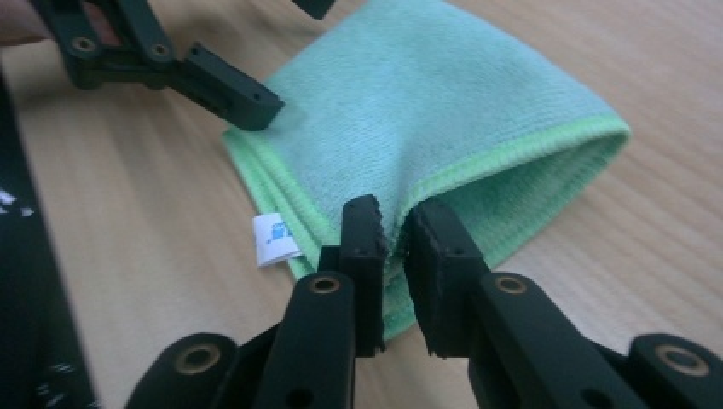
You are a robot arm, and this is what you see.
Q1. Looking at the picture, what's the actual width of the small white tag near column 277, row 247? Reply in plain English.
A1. The small white tag near column 277, row 247 is approximately 0.5 in in width.

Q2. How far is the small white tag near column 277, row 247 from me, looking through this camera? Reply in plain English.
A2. From the viewpoint of this photo, the small white tag near column 277, row 247 is 5.0 in away.

